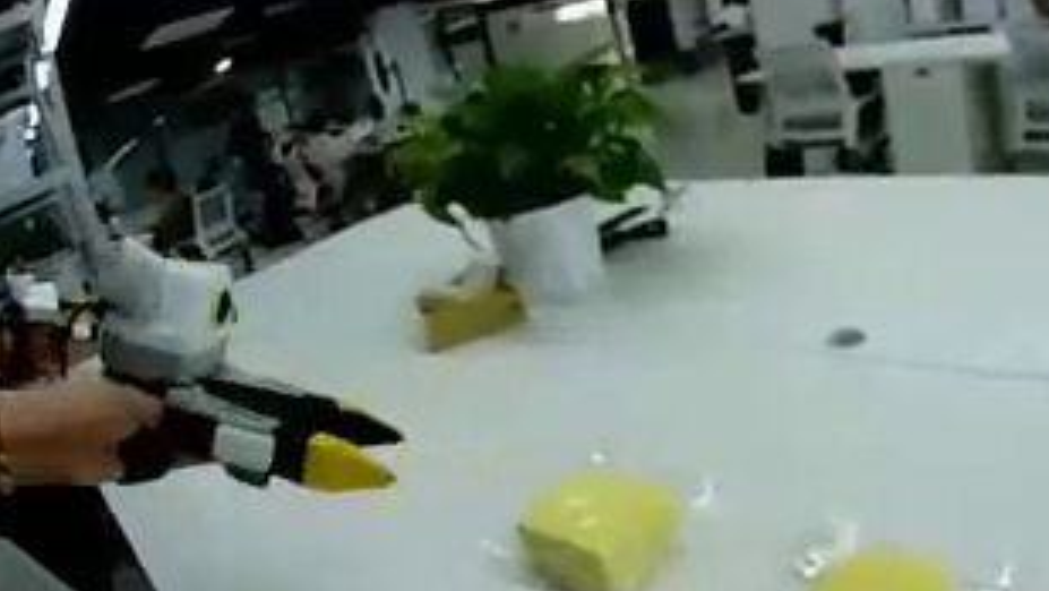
### how wide is the square block @ column 602, row 534, more than 16 centimetres? Yes or no?
no

### Report the depth value at the potted plant @ column 531, row 157. (in centimeters)
87.3 centimetres

### Estimate the camera's range to the square block @ column 602, row 534. (in centimeters)
42.1 centimetres

